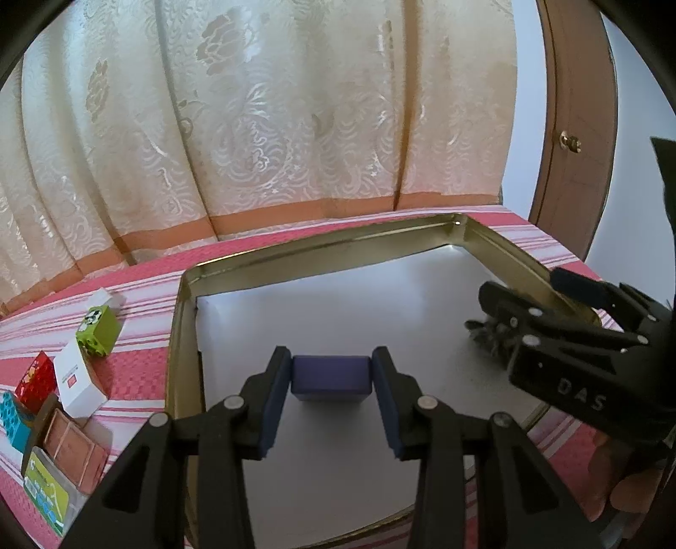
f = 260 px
Along the viewing direction, how far away is the gold tin tray at <182, 338>?
a. 5.6 inches b. 9.1 inches c. 14.9 inches d. 24.4 inches
a

How long would a straight line from the gold tin tray at <182, 338> to the spot at pixel <465, 165> be?
a. 70.0 inches b. 35.2 inches c. 17.7 inches
c

Need depth of the spot at pixel <454, 373> from the camera.
a. 11.2 inches b. 6.1 inches
b

What depth does the camera see the spot at pixel <162, 398> at?
a. 9.1 inches b. 5.8 inches c. 3.7 inches
b

Estimate how far the spot at pixel <454, 373> lies from the spot at pixel <162, 398> in the physical scene.
a. 1.8 inches b. 17.9 inches c. 3.8 inches d. 8.3 inches
d

